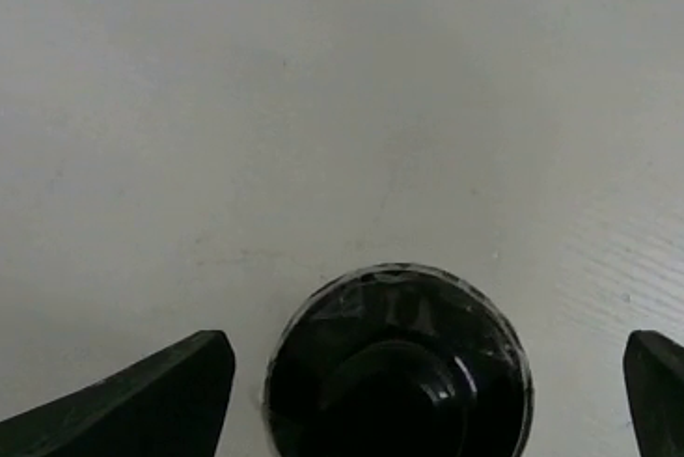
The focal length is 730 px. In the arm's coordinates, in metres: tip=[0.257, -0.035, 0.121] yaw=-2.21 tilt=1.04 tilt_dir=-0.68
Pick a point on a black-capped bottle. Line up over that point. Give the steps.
Black-capped bottle: at (397, 398)
Where the gripper would land: (425, 348)
Error right in the picture: about -0.005 m
Error up in the picture: about -0.010 m
Picture right, in the arm's axes = (cos(yaw), sin(yaw)) = (cos(-2.21), sin(-2.21)) = (-0.597, -0.803)
Picture up, in the arm's axes = (-sin(yaw), cos(yaw)) = (0.803, -0.597)
Move = error right * picture right + error up * picture up = -0.005 * (-0.597, -0.803) + (-0.010) * (0.803, -0.597) = (-0.005, 0.010) m
New position = tip + move = (0.257, -0.035) + (-0.005, 0.010) = (0.252, -0.025) m
Distance to move = sqrt((-0.005)^2 + 0.010^2) = 0.011 m
Lined up to begin with (within 0.02 m)? 0.011 < 0.02, so yes
